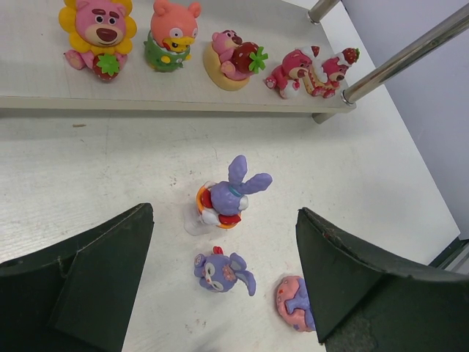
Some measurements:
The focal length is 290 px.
To avoid the green flower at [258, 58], the gripper should sidestep left.
the on-screen vertical direction for getting the green flower to the lilac bunny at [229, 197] is down
